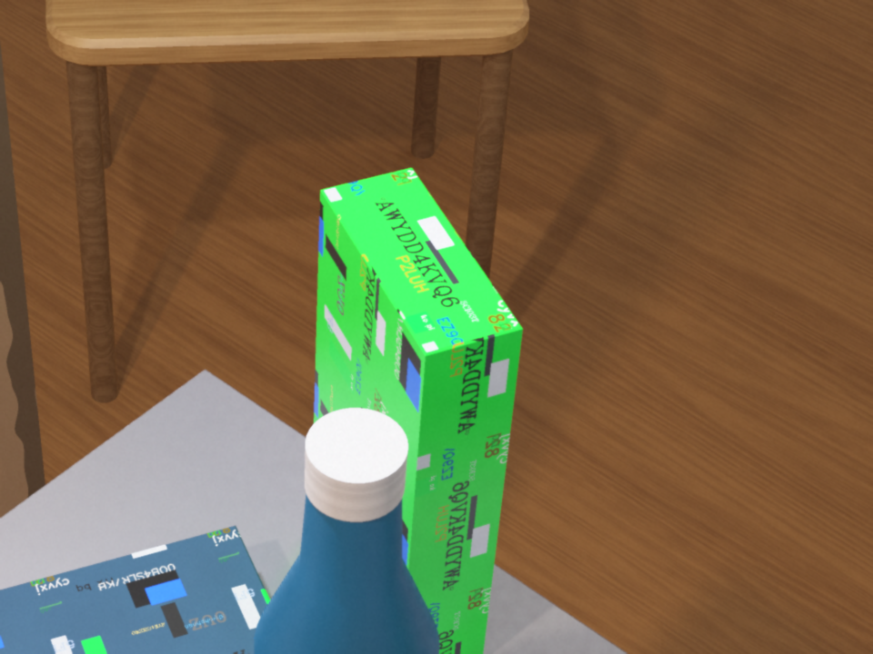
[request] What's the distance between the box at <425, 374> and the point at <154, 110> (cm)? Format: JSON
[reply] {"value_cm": 187}
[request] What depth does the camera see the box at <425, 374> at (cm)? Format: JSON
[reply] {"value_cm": 71}
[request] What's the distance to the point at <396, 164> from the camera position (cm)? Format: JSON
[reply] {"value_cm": 248}
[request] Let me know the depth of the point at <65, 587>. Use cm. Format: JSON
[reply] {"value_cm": 82}
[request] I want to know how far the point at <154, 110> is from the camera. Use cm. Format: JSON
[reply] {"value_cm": 253}
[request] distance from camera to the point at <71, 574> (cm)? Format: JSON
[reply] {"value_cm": 83}
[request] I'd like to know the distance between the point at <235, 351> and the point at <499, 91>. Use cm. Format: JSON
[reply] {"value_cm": 46}
